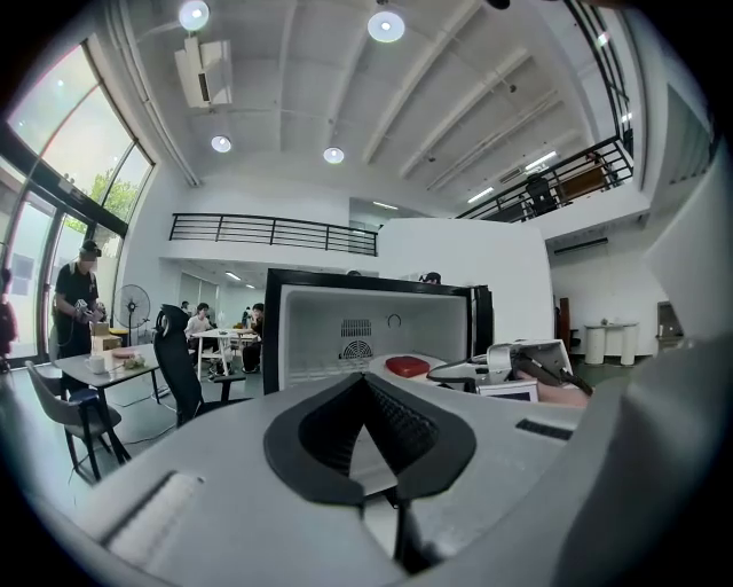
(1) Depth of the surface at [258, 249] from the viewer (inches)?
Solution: 145.5
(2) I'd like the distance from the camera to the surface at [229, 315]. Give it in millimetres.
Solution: 4385
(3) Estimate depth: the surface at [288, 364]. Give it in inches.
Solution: 8.9
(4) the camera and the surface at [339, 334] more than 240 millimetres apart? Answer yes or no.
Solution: yes
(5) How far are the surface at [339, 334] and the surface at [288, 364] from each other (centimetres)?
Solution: 23.6
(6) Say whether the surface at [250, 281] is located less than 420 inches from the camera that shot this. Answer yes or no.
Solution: yes
